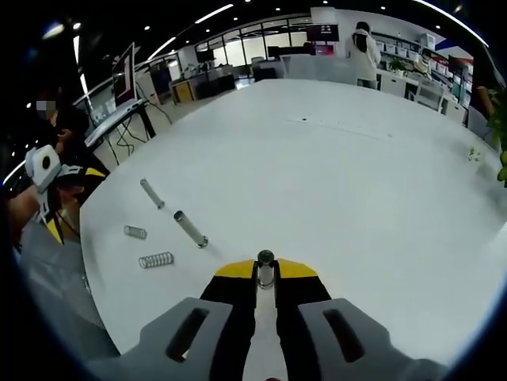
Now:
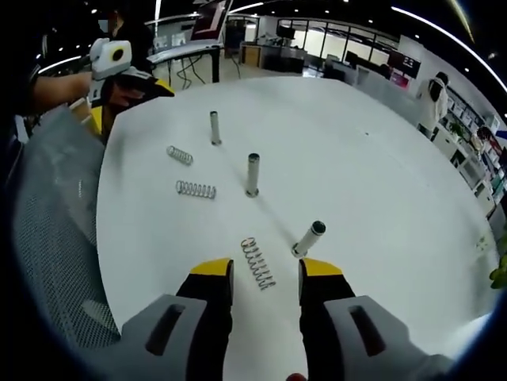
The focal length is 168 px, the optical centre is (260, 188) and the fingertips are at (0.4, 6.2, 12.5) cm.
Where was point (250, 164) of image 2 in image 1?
[180, 223]
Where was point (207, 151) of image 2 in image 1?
[156, 217]
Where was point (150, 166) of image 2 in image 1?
[116, 251]
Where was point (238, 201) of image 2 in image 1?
[192, 256]
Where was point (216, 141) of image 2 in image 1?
[160, 204]
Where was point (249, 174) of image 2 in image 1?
[185, 230]
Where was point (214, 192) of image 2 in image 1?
[171, 256]
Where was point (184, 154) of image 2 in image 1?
[137, 230]
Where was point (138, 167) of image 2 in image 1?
[108, 256]
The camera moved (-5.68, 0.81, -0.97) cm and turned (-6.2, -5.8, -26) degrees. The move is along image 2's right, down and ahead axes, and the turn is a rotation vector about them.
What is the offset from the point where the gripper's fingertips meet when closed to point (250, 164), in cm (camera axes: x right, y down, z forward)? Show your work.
In image 1: (180, 223)
Lens distortion: too large to triangulate
Estimated depth ≈ 16.6 cm
Right of the camera = (x − centre x) × depth / focal length = (250 − 260) × 16.6 / 168 = -1.0 cm
Down from the camera = (y − centre y) × depth / focal length = (164 − 188) × 16.6 / 168 = -2.4 cm
From the fingertips = (right, down, depth) − fingertips = (-1.0, -2.4, 16.6) − (0.4, 6.2, 12.5) = (-1.4, -8.6, 4.1) cm
Between the fingers? no
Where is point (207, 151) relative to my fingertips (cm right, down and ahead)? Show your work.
In image 1: (156, 217)
Lens distortion: too large to triangulate
Estimated depth ≈ 25.5 cm
Right of the camera ≈ -8.3 cm
Down from the camera ≈ -6.0 cm
From the fingertips = (right, down, depth) − fingertips = (-8.3, -6.0, 25.5) − (0.4, 6.2, 12.5) = (-8.7, -12.2, 13.0) cm
Between the fingers? no
